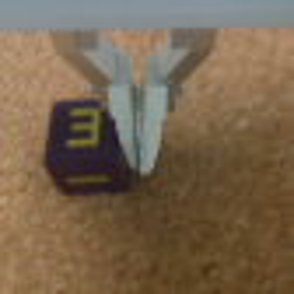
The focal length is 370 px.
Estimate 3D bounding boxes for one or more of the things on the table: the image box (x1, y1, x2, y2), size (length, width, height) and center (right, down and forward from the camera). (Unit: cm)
purple cube: [46, 98, 130, 196]; [3.6, 2.9, 4.3]; [-2.8, 0.2, 17.4] cm

